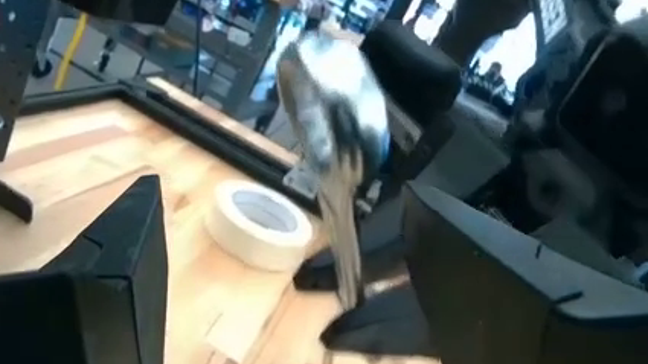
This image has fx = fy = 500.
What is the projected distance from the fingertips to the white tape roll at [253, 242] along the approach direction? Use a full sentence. The remaining forward travel before the fingers are even with the white tape roll at [253, 242] is 33.0 cm.
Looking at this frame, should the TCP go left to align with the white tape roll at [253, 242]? yes
